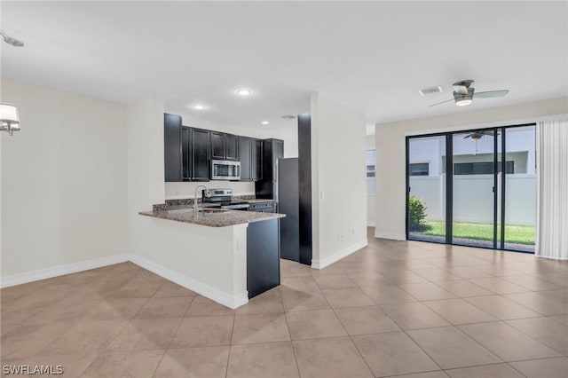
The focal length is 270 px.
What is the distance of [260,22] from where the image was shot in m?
2.21

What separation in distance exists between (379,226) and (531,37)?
14.4 ft

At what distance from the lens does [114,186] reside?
4.35 m

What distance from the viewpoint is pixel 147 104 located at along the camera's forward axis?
394 cm

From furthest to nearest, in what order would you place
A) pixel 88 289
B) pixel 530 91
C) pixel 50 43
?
pixel 530 91
pixel 88 289
pixel 50 43

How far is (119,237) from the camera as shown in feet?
14.5

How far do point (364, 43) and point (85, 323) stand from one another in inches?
147

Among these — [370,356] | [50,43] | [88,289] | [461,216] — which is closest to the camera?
[370,356]

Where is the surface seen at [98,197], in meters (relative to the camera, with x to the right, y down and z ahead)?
(-2.90, 0.13, 4.20)

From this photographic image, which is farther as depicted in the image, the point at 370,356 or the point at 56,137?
the point at 56,137

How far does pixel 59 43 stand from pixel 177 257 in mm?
2568

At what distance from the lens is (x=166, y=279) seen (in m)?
3.65

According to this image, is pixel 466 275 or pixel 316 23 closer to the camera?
pixel 316 23

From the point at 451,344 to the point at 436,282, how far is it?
145 centimetres

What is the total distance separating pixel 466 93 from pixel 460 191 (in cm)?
252

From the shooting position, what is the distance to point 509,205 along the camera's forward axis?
16.1 ft

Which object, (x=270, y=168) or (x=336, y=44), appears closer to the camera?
(x=336, y=44)

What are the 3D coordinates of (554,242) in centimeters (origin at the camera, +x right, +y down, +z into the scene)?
(445, 88, 441)

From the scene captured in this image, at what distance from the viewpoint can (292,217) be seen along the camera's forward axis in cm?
455

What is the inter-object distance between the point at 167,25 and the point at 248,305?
9.04ft

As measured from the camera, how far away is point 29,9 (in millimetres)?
2018

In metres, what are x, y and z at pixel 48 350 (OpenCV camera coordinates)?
(-1.86, 1.27, 2.11)

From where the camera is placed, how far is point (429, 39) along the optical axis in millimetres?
2498
